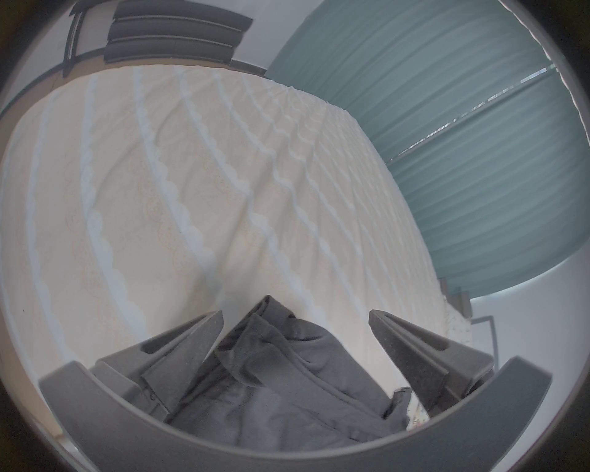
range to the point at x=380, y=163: 80.4 cm
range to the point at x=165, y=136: 14.2 cm
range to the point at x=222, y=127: 20.2 cm
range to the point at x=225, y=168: 18.2 cm
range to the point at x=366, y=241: 33.4 cm
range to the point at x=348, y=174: 40.6 cm
